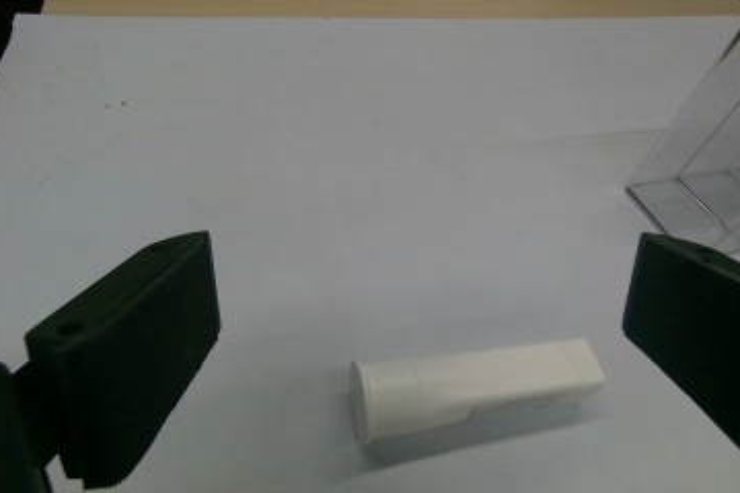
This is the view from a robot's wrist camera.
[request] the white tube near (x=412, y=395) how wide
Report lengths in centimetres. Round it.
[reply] 2 centimetres
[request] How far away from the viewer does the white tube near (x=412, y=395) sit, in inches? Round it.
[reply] 6 inches
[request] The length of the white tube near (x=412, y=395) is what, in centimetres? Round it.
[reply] 9 centimetres
